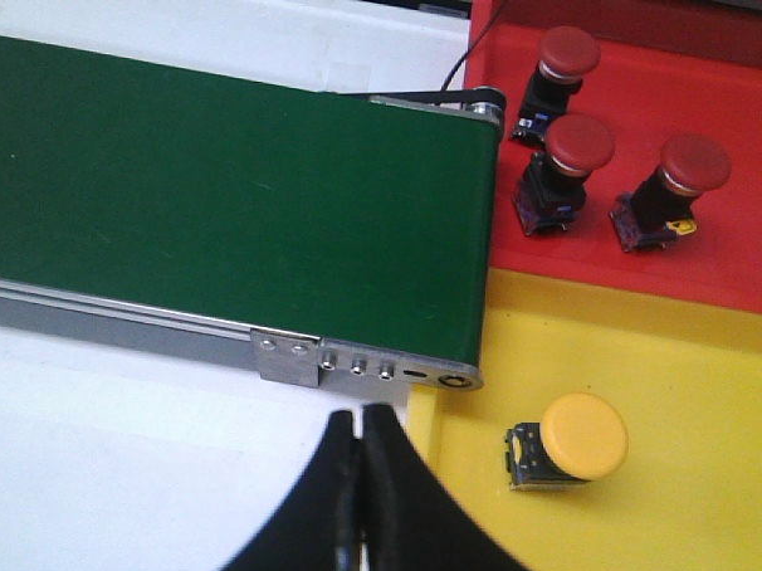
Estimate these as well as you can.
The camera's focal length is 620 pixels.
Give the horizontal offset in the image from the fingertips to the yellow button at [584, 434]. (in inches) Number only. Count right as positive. 3.8
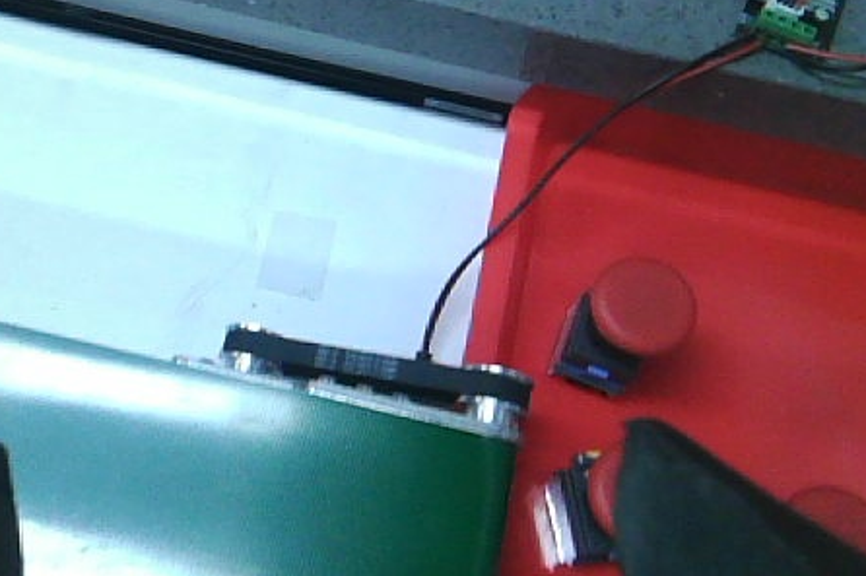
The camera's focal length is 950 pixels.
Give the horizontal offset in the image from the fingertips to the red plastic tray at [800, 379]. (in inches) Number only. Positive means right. 8.3
